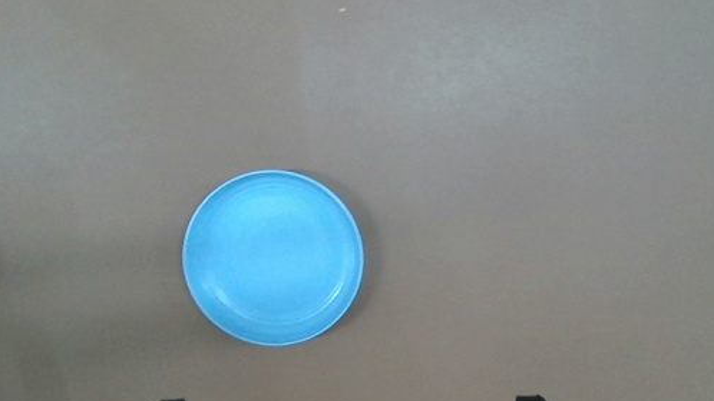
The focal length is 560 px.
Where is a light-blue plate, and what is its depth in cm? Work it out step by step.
Pixel: (273, 249)
Edge pixels: (210, 195), (336, 322)
Apparent size = √((336 − 210)² + (322 − 195)²) = 179 px
Actual size ≈ 19.9 cm
Distance = focal length × actual size ÷ apparent size = 560 × 19.9 ÷ 179 = 62.3 cm
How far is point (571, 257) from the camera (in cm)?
64.6
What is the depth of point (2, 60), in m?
0.598
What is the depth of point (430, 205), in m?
0.633
